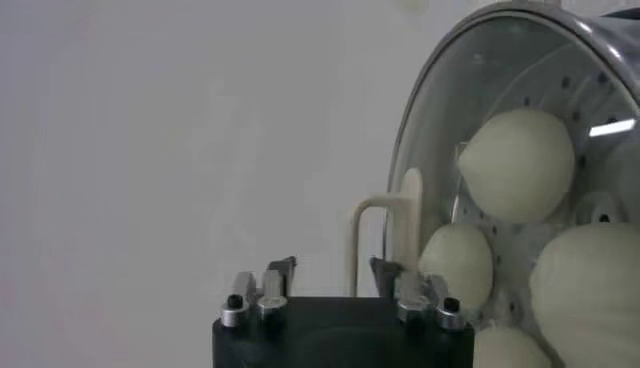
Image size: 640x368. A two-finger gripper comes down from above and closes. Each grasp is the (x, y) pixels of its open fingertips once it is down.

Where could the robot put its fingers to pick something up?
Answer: [[497, 221], [549, 102]]

